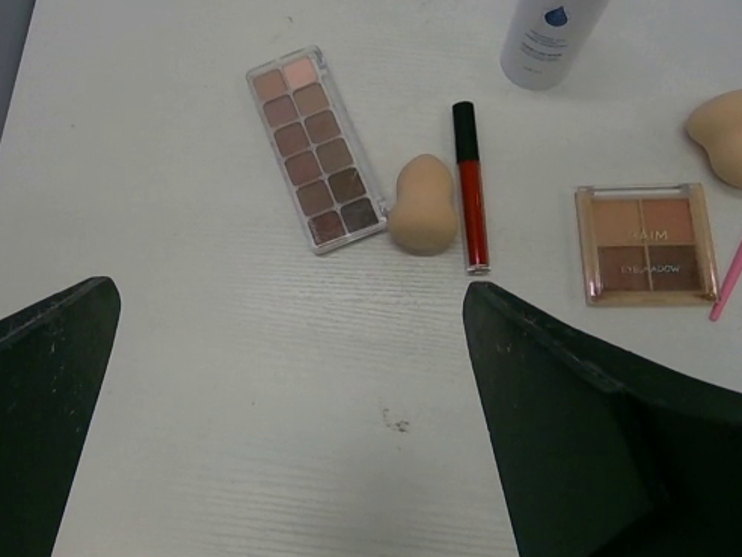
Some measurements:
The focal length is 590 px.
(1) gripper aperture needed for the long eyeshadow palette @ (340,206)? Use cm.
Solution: 5.1 centimetres
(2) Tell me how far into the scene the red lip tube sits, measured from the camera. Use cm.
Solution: 35.2 centimetres
